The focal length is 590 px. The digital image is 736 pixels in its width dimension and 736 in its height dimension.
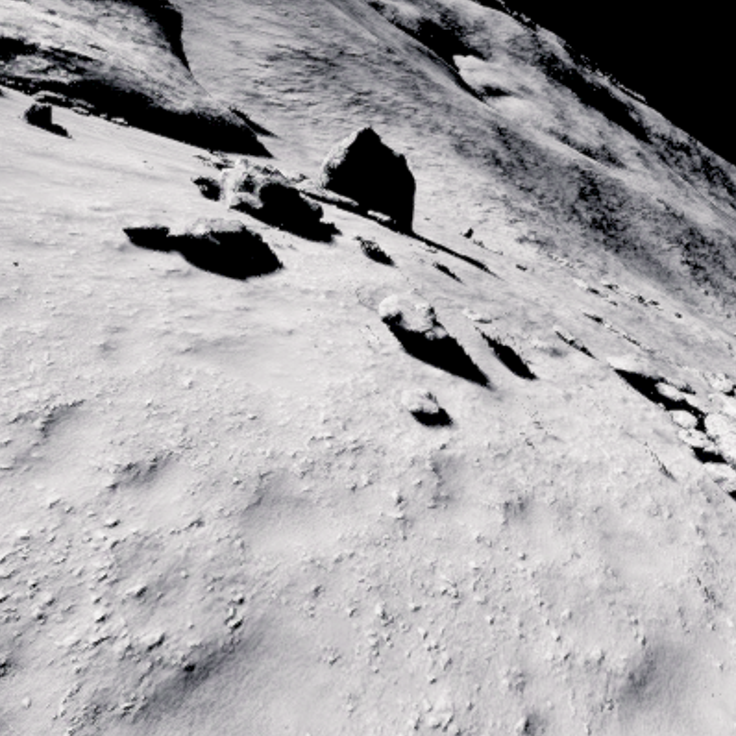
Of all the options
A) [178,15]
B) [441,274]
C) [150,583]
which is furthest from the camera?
[178,15]

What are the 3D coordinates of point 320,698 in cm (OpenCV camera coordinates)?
(-36, 251, 501)

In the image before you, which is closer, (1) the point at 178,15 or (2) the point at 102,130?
(2) the point at 102,130

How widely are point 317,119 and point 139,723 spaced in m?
46.7

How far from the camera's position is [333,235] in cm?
1260

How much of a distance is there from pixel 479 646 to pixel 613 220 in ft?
267

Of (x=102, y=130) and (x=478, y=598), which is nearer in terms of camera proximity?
(x=478, y=598)

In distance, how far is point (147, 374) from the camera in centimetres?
707

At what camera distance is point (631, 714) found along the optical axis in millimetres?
5867

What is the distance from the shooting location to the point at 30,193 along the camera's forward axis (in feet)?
31.7

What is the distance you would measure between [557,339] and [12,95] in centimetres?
1747

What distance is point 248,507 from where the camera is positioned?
6039mm

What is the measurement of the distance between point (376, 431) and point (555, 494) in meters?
2.39

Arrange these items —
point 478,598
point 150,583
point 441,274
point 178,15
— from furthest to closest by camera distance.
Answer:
1. point 178,15
2. point 441,274
3. point 478,598
4. point 150,583

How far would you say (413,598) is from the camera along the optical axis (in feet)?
19.4

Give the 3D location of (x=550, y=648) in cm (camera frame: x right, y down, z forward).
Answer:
(176, 263, 608)

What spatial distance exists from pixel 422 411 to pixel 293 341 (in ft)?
7.04

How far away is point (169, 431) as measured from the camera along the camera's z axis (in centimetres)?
647

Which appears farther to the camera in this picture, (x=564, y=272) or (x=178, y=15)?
(x=178, y=15)

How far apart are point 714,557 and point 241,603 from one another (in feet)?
19.4

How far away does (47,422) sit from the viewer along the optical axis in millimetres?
6082

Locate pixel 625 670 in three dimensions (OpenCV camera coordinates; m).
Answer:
(2.52, 2.88, 6.18)

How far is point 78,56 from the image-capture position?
2257 centimetres
